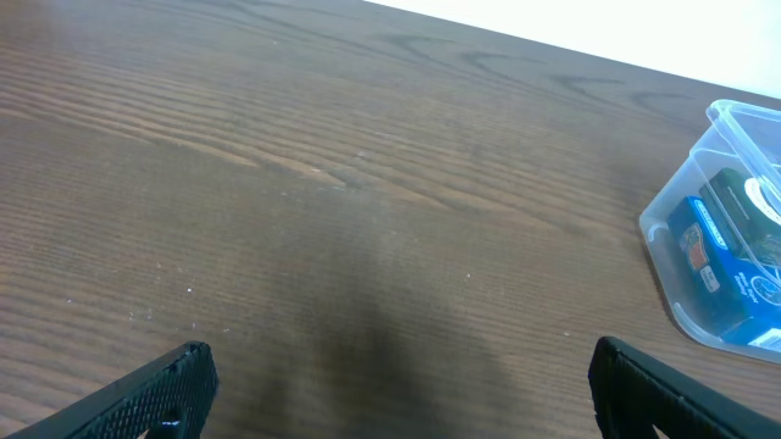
Taken left-right from the claw, the blue box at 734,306 is located 18.6cm right.
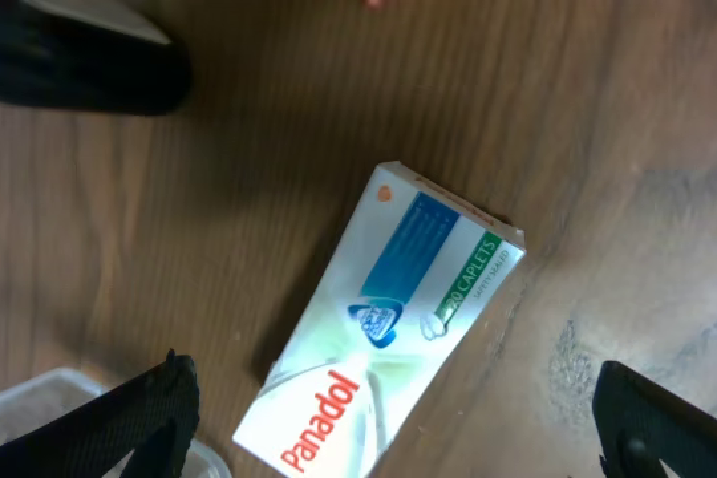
Taken left-right from the claw, the dark bottle is located 9.2cm left.
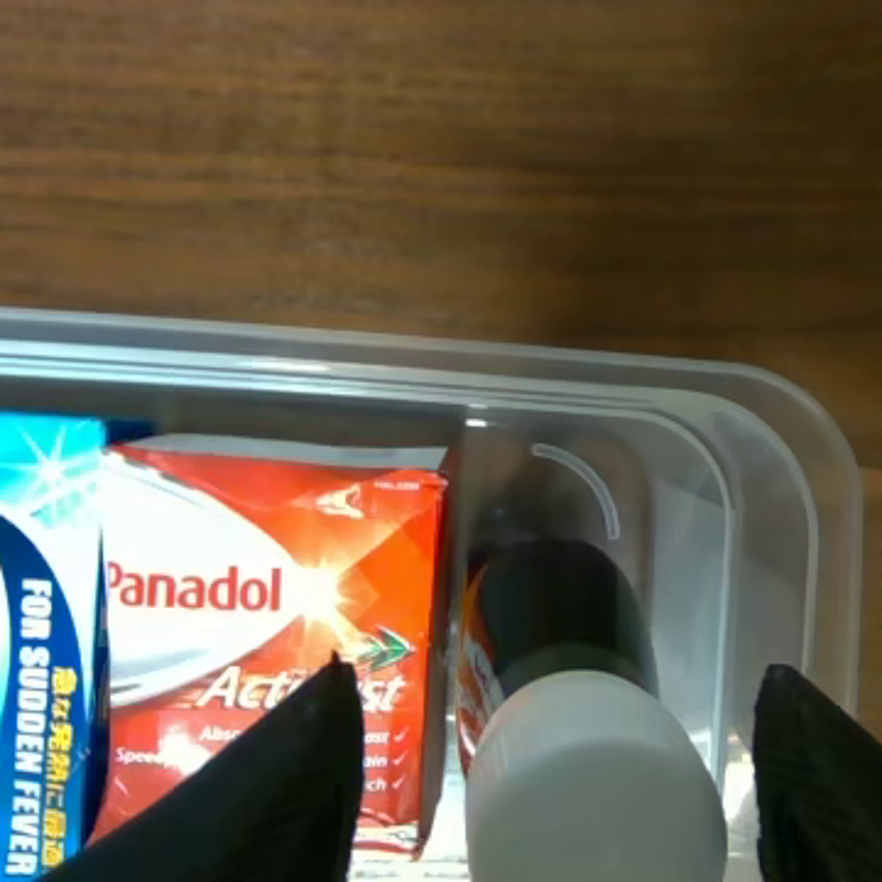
Taken left-right from the claw, the white cap is located 0.4cm right.
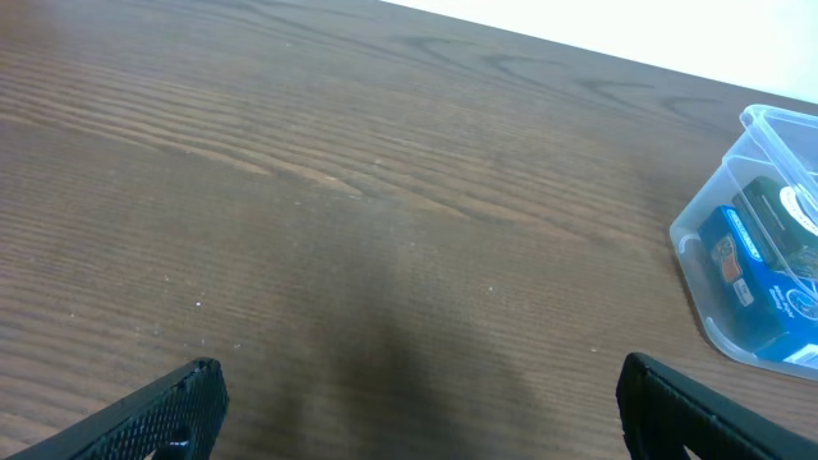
Taken left-right from the claw, the blue box at 771,308 is located 18.7cm right.
